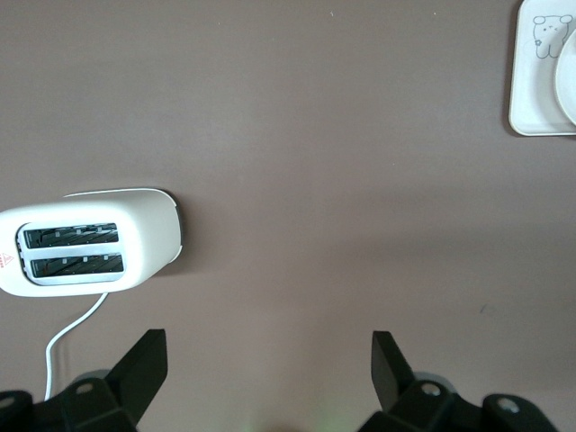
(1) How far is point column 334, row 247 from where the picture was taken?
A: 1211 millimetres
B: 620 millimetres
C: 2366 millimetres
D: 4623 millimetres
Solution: B
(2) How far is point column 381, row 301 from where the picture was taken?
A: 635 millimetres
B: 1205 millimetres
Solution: A
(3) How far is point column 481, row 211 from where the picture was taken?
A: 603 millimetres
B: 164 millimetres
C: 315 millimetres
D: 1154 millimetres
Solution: A
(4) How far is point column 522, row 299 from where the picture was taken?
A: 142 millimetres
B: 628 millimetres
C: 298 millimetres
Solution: B
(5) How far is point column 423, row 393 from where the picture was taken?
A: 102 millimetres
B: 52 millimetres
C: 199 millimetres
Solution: A
